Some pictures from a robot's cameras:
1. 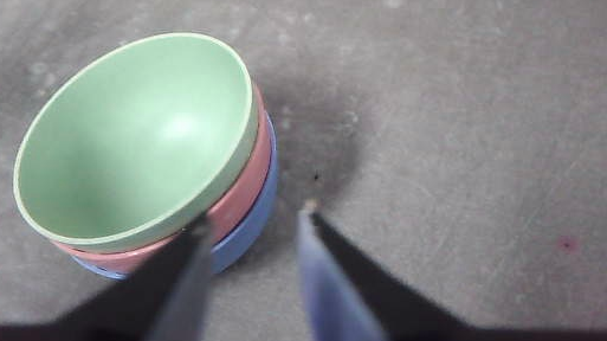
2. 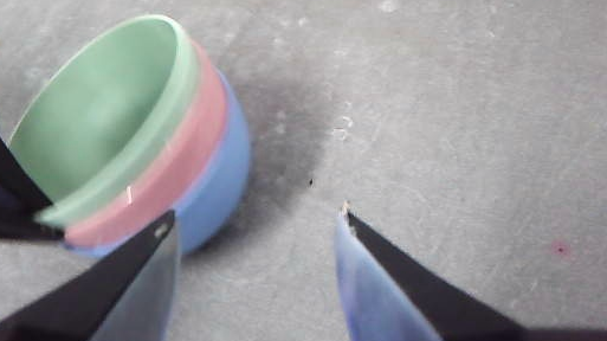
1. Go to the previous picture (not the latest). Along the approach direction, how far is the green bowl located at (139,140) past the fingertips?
~0.236 meters
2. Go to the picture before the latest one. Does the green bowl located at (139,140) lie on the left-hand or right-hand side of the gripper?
left
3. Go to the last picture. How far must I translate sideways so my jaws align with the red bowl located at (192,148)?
left by 0.035 meters
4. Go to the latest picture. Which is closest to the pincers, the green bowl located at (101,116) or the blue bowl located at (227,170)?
the blue bowl
